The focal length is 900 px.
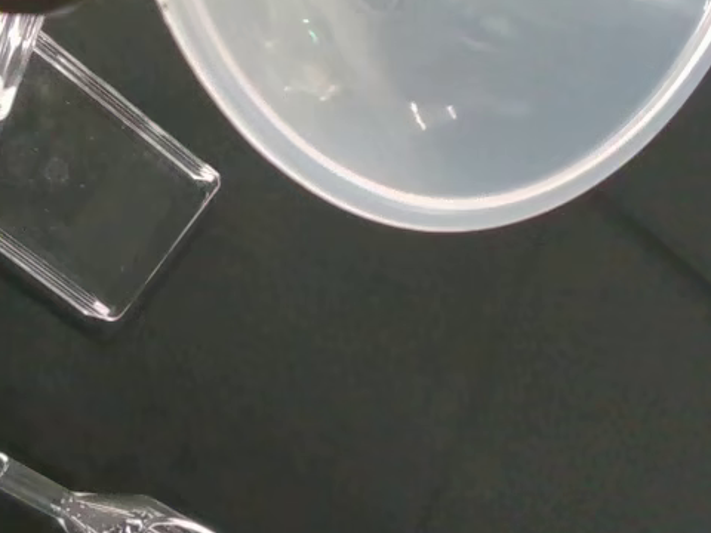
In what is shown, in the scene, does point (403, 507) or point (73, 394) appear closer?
point (73, 394)

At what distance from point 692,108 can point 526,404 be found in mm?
298

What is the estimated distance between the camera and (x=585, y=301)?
1.805ft

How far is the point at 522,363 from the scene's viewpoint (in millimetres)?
508

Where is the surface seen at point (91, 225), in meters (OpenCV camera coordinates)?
(-0.119, -0.018, 0.404)

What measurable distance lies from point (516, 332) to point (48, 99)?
10.90 inches

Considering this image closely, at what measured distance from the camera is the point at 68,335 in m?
0.383

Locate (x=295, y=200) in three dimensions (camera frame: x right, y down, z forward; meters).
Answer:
(-0.031, -0.034, 0.467)

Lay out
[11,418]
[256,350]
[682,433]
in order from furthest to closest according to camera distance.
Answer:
[682,433]
[256,350]
[11,418]

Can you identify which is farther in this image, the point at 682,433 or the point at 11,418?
the point at 682,433

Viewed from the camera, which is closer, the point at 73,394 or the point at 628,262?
the point at 73,394

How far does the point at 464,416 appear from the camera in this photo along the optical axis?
47.6cm

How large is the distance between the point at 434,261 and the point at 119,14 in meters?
0.209

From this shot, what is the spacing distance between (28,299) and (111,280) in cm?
3.7

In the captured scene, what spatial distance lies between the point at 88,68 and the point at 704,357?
0.411 metres

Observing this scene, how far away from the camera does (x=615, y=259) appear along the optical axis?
22.68 inches

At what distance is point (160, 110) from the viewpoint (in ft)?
1.453

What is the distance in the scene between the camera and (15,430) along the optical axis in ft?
1.178

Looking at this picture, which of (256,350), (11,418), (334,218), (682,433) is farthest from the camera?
(682,433)

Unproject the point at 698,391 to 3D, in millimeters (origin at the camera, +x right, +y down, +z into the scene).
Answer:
(211, 78, 573)

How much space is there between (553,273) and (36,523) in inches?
12.78

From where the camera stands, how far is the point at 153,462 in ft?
1.257

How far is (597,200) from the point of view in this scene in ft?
1.927
